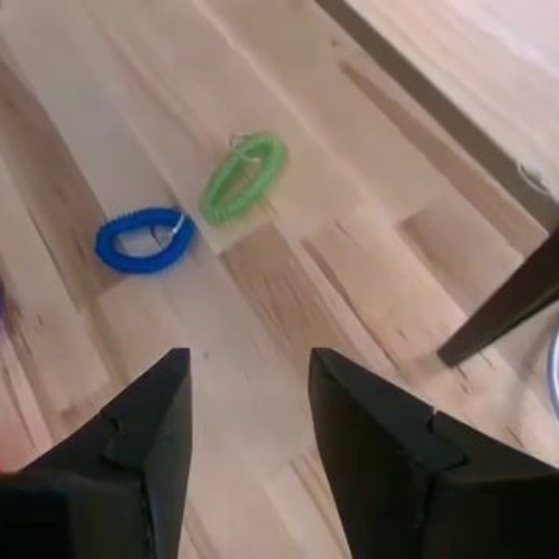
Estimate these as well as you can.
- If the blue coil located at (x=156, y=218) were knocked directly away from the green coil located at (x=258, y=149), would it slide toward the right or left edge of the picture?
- left
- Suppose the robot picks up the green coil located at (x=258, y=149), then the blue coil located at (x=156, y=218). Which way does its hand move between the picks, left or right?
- left
